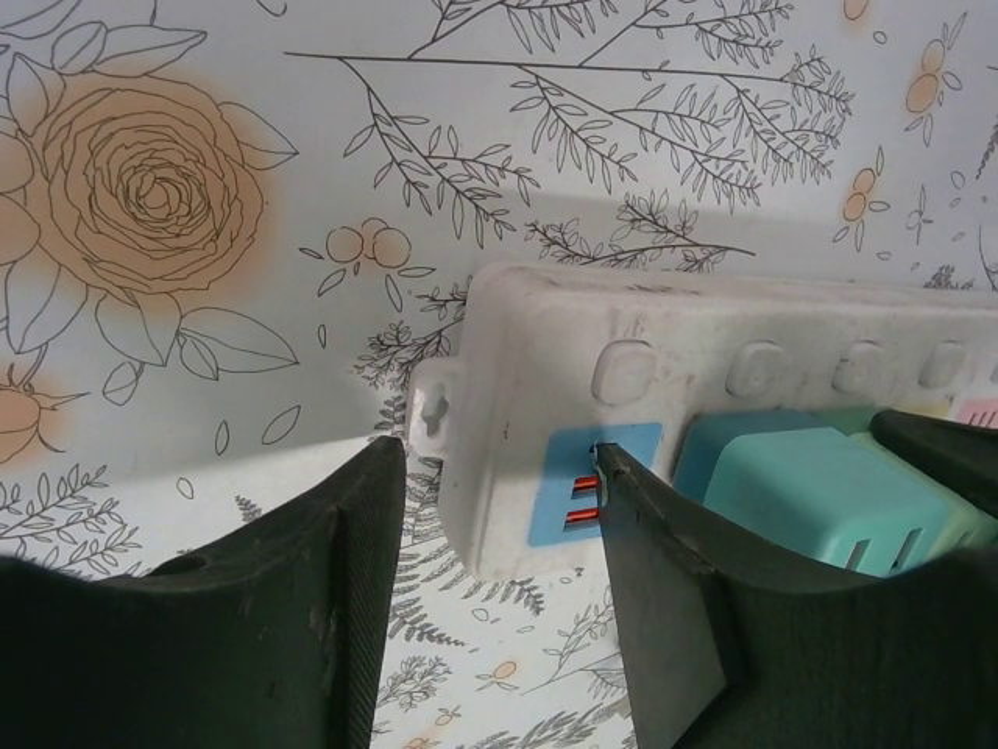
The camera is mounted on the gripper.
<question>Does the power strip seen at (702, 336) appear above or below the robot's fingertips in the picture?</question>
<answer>above</answer>
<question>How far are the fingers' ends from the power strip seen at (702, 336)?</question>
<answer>57 mm</answer>
